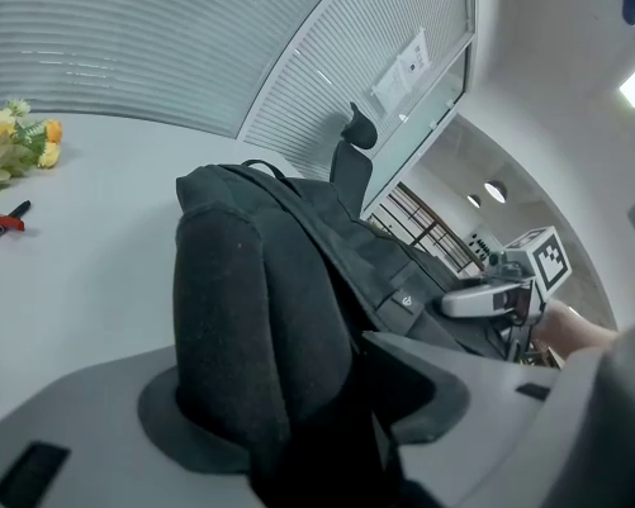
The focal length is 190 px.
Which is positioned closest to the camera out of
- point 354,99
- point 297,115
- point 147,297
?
point 147,297

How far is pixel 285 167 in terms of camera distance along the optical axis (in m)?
0.684

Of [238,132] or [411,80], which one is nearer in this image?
[238,132]

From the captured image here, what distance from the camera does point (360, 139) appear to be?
856 mm

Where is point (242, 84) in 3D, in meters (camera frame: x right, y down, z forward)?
(-0.231, -0.534, 0.446)

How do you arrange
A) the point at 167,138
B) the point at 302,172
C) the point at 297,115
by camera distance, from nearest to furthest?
the point at 167,138, the point at 297,115, the point at 302,172

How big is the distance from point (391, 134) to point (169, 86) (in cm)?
141.4

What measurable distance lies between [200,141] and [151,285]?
0.475 meters

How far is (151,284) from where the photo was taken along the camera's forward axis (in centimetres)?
16.6

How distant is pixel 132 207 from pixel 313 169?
98.4 cm

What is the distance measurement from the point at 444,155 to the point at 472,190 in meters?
1.453

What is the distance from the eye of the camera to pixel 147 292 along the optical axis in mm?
159

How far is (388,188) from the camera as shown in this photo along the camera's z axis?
2.190 metres

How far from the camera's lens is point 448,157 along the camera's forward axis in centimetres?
407.6

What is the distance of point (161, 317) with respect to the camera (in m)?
0.155

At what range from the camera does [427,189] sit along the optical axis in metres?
5.458

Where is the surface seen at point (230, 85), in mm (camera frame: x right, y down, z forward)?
(-263, -514, 426)

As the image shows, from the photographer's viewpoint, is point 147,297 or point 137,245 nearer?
point 147,297

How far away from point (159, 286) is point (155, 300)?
0.018m

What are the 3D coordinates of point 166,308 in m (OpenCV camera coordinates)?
(-0.155, 0.059, 0.163)

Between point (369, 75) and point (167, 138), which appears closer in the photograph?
point (167, 138)

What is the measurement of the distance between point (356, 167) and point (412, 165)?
1.628 m

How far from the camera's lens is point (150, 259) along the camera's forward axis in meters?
0.181
